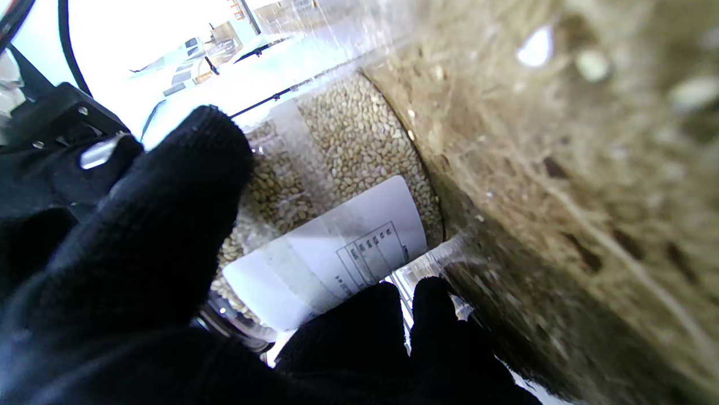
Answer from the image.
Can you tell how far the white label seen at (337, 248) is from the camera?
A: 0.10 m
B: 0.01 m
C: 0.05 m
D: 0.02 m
A
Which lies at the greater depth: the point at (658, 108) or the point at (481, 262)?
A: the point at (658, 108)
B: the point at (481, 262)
B
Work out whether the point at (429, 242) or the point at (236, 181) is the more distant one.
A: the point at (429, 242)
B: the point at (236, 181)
A
